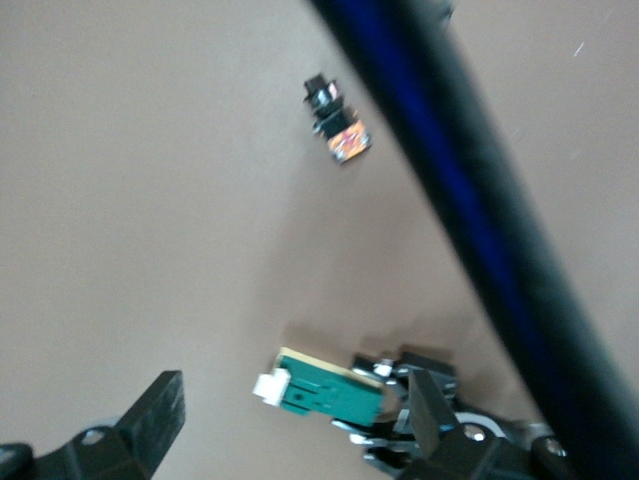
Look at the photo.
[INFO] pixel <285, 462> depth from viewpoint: 47 centimeters
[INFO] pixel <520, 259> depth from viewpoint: 37 centimeters
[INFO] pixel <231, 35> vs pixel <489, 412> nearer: pixel <231, 35>
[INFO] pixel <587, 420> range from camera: 27 centimeters
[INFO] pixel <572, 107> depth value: 36 centimeters
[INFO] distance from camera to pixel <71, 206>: 39 centimeters
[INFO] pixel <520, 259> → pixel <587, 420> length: 15 centimeters
